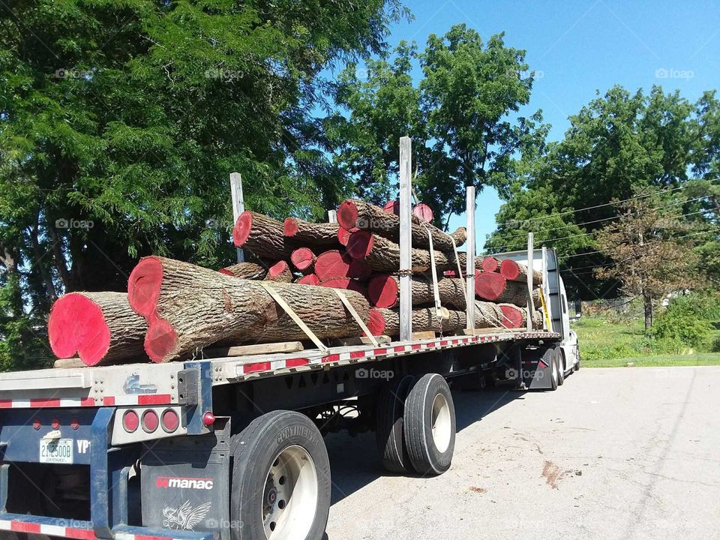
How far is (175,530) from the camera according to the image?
3262 millimetres

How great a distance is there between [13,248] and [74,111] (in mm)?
4531

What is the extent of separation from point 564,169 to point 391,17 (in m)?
37.9

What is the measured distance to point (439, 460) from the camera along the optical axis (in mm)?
6223

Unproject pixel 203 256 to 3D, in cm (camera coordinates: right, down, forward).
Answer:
(-281, -25, 1065)

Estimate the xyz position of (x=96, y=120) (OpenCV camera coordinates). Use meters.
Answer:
(-4.28, -2.43, 9.62)

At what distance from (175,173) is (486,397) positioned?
7.59m

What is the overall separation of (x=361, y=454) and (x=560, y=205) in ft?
148

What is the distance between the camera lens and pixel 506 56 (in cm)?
3052

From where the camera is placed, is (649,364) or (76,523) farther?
(649,364)

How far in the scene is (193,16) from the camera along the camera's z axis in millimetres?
10164

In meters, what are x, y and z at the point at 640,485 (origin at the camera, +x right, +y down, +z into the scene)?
(2.72, 2.09, 5.73)

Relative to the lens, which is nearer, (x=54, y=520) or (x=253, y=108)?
(x=54, y=520)

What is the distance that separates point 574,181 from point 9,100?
46.8 m

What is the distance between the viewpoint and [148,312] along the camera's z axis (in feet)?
13.3

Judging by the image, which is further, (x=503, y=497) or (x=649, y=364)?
(x=649, y=364)

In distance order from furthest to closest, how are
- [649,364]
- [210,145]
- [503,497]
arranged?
[649,364], [210,145], [503,497]

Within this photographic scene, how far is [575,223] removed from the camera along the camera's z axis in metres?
47.8

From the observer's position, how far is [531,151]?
105ft

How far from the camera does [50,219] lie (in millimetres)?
10250

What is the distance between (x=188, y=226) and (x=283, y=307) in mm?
6328

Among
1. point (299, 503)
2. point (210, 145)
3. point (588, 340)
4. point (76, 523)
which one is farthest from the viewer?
point (588, 340)

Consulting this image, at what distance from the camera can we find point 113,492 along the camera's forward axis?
10.8 feet
